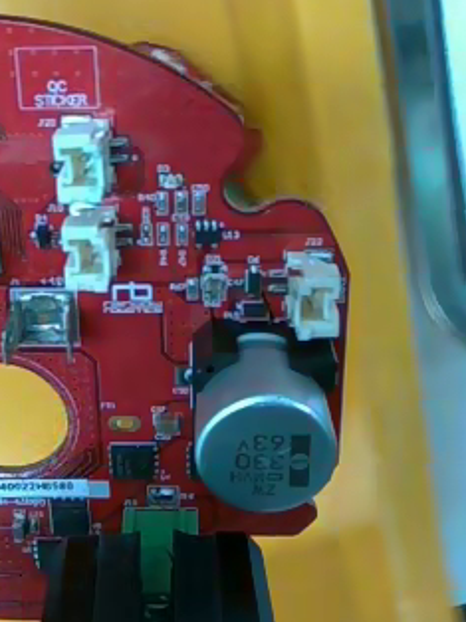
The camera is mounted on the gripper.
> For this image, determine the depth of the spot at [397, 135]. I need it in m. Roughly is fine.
Roughly 0.23 m.
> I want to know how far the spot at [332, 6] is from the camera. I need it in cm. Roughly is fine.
Roughly 16 cm.
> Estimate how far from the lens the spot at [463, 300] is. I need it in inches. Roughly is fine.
Roughly 10 in.
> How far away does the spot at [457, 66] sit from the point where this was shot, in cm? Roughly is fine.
Roughly 24 cm.
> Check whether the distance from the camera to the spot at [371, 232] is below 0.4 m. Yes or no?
Yes.
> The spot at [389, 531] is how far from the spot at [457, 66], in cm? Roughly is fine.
Roughly 14 cm.
